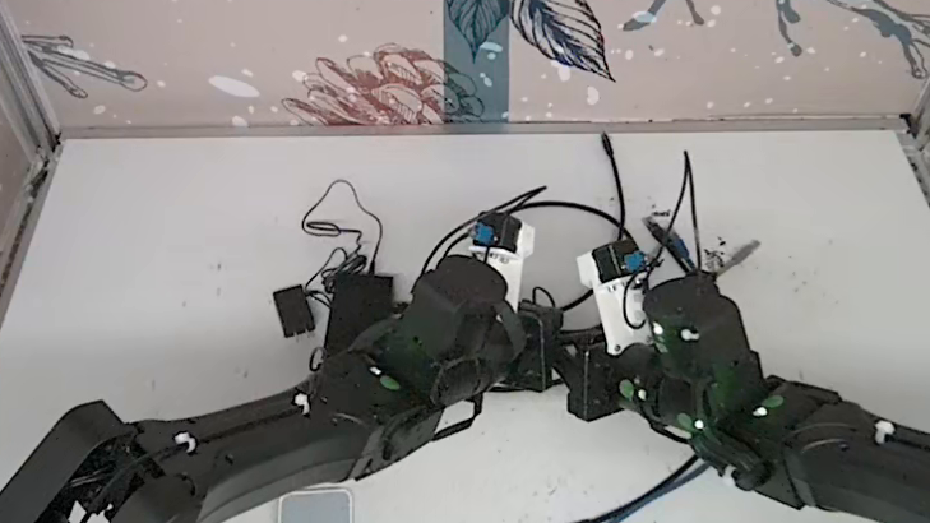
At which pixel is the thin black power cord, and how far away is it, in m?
(342, 179), 1.143 m
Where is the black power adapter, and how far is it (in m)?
(292, 302), 1.057 m
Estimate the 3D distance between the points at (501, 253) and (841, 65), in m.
0.70
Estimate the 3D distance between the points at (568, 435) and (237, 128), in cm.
62.8
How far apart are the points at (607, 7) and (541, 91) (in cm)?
14.8
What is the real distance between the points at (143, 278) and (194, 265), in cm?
5.9
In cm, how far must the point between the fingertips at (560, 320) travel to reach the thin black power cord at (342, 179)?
38.7
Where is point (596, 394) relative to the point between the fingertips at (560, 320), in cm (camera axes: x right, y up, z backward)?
1.8, -5.1, 8.9
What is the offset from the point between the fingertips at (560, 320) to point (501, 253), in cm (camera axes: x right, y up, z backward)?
-6.1, 6.8, 8.9
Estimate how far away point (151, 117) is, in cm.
128.3
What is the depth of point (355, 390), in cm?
64.0
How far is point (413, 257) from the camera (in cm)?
108.6
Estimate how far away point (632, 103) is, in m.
1.28
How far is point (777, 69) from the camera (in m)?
1.24
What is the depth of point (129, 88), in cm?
124.6
